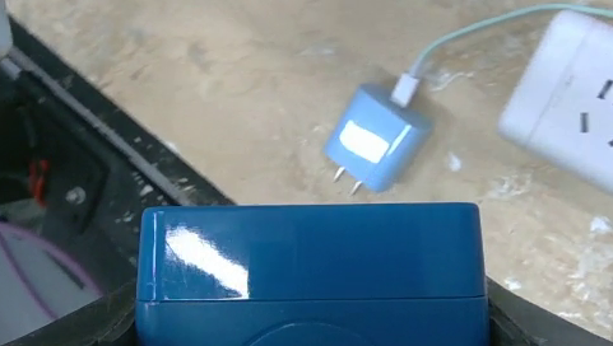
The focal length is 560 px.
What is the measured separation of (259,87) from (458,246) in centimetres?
26.8

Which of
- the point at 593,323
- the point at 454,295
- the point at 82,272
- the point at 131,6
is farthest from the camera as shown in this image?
the point at 82,272

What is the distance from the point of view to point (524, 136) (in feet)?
0.714

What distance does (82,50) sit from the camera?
0.427 metres

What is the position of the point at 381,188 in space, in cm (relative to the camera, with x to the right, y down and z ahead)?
(4.0, 0.8, 29.3)

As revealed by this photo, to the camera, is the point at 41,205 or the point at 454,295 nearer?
the point at 454,295

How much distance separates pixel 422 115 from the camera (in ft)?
0.961

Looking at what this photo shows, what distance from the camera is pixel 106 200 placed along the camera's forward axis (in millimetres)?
444

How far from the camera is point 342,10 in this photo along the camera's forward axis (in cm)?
31.1

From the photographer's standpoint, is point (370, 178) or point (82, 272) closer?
point (370, 178)

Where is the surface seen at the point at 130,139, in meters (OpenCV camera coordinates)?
(-0.134, -0.026, 0.426)

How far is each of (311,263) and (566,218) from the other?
21.7cm

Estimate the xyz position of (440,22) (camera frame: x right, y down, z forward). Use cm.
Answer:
(7.0, -7.8, 28.4)

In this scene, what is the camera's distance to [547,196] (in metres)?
0.271

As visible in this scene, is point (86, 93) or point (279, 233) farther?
point (86, 93)

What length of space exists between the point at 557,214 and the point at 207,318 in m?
0.227

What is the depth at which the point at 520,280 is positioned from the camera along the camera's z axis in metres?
0.284

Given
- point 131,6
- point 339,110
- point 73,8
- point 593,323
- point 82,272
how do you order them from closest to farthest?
1. point 593,323
2. point 339,110
3. point 131,6
4. point 73,8
5. point 82,272

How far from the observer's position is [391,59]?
0.988 feet

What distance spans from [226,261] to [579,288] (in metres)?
0.235

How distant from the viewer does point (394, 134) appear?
0.278 m

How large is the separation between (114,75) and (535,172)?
302 millimetres

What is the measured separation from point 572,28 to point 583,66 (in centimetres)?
1.5
